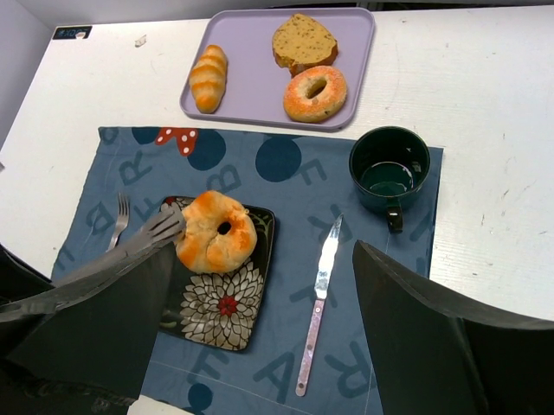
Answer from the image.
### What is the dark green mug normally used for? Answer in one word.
Drinking

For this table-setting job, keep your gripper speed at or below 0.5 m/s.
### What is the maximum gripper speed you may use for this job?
0.5 m/s

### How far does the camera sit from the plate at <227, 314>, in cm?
45.9 cm

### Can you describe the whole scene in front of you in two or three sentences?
A white table is set with a blue lettered placemat holding a fork, a knife, a dark green mug and a dark square plate with a flower design. My gripper is at a ring-shaped piece of bread on the plate. Behind the placemat, a light purple tray holds three more baked items.

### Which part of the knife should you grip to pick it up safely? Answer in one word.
Handle

